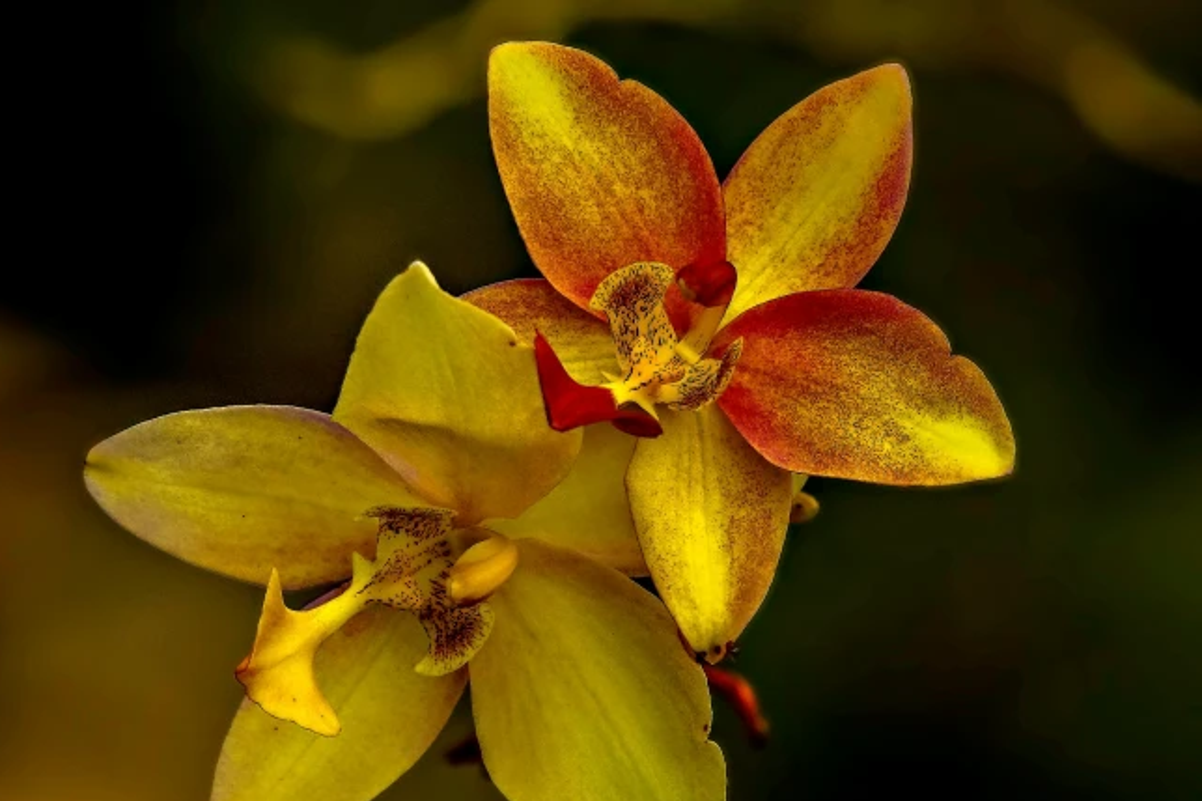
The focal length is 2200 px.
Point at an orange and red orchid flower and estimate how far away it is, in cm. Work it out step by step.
Position in the image: (725, 312)
Edge pixels: (545, 43), (831, 475)
Span in the image = √((831 - 545)² + (475 - 43)²) = 518 px
Real span ≈ 3.5 cm
Distance from the camera = focal length × real span / span in the image = 2200 × 3.5 / 518 = 14.9 cm
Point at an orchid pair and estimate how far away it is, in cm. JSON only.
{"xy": [564, 469], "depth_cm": 14.6}
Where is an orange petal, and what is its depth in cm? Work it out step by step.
Position in the image: (863, 394)
Edge pixels: (717, 342), (1012, 443)
Span in the image = √((1012 - 717)² + (443 - 342)²) = 312 px
Real span ≈ 2.1 cm
Distance from the camera = focal length × real span / span in the image = 2200 × 2.1 / 312 = 14.8 cm
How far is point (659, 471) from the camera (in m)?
0.146
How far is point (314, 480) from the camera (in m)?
0.153
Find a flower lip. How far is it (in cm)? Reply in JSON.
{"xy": [585, 400], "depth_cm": 13.8}
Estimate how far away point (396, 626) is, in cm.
15.7
